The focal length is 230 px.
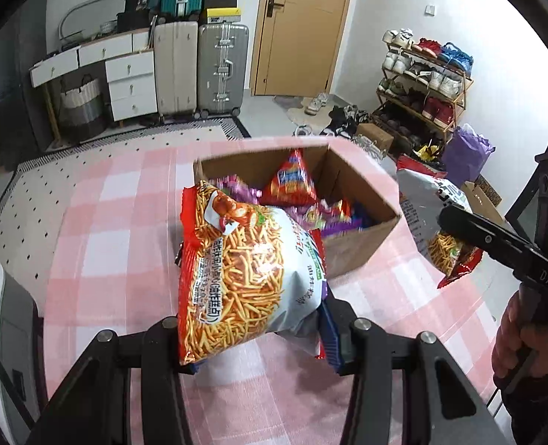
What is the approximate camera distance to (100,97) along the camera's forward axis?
3.943 ft

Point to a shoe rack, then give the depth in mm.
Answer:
(422, 83), 1178 mm

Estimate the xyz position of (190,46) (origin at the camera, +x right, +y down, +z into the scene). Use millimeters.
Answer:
(-598, -1292, 1217)

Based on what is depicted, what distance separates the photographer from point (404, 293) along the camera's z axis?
296mm

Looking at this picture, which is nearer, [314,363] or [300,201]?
[314,363]

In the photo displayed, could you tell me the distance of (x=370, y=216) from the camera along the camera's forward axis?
0.309m

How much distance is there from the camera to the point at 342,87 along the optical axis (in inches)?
93.59

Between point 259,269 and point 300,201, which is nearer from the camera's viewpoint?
point 259,269

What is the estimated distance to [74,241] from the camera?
260 mm

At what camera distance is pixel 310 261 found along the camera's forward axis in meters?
0.097

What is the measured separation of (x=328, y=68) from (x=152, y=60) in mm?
2051

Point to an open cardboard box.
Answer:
(362, 244)

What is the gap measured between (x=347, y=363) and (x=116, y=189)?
0.443 metres

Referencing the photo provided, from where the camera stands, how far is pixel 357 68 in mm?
2051

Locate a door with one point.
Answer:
(299,38)

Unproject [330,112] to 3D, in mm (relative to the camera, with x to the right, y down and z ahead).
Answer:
(578, -1115, 2091)

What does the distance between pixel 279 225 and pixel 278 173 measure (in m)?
0.226

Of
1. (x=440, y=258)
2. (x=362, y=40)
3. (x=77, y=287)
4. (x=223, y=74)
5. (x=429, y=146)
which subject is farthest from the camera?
(x=362, y=40)

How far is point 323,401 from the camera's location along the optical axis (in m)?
0.186
